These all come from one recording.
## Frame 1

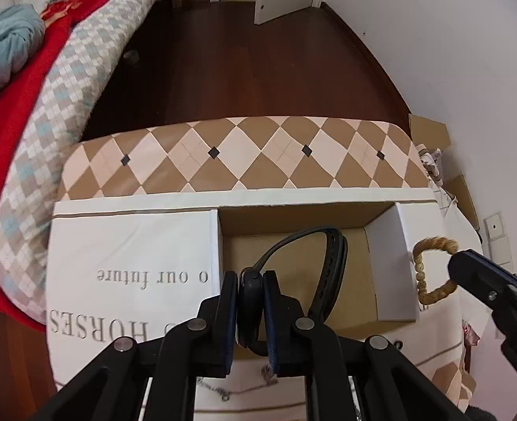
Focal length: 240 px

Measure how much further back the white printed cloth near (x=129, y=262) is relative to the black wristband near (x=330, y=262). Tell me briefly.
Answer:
Just about 4 in.
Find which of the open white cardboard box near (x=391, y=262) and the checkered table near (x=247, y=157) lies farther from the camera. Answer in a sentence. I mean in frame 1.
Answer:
The more distant is the checkered table.
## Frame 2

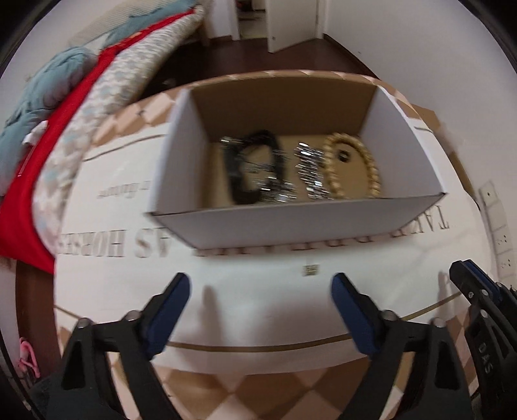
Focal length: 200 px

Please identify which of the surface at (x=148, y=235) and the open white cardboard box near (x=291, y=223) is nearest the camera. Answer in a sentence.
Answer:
Pretty sure it's the open white cardboard box near (x=291, y=223).
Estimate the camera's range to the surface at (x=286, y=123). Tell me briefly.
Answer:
7 in.
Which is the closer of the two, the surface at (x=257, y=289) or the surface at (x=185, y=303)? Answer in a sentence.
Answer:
The surface at (x=185, y=303) is in front.
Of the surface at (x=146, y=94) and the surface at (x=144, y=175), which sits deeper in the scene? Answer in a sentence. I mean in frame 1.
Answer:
That would be the surface at (x=146, y=94).
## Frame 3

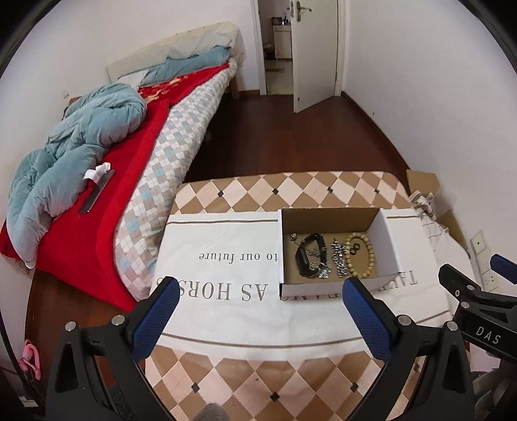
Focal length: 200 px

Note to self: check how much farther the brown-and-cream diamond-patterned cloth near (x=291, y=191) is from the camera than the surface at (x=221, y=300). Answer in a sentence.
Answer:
The brown-and-cream diamond-patterned cloth near (x=291, y=191) sits 5 in further back.
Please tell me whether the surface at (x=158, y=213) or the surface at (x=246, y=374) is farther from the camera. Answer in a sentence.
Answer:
The surface at (x=158, y=213) is deeper.
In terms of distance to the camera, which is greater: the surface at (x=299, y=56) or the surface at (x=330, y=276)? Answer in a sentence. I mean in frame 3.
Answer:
It would be the surface at (x=299, y=56).
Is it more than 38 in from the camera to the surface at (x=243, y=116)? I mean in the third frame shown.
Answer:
Yes
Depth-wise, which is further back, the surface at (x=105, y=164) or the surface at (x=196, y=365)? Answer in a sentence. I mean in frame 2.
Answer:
The more distant is the surface at (x=105, y=164).
